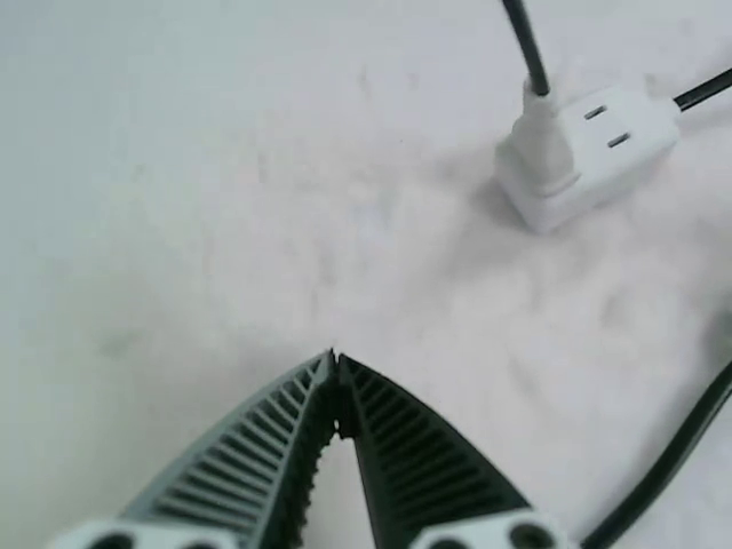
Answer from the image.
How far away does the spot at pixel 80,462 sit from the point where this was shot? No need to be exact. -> 7 inches.
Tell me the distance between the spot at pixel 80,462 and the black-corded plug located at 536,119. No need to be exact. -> 7 inches.
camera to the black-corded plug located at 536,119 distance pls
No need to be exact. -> 5 inches.
